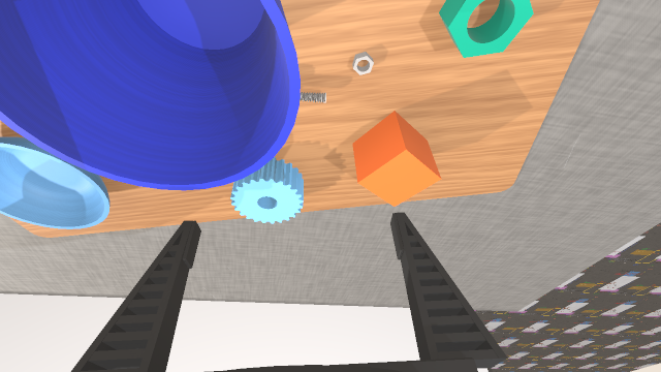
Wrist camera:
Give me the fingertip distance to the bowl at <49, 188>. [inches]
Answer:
It's 8.3 inches.
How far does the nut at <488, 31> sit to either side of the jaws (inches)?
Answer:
3.7 inches right.
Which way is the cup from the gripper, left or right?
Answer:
Left.
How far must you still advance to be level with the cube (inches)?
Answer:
Estimated 2.0 inches.
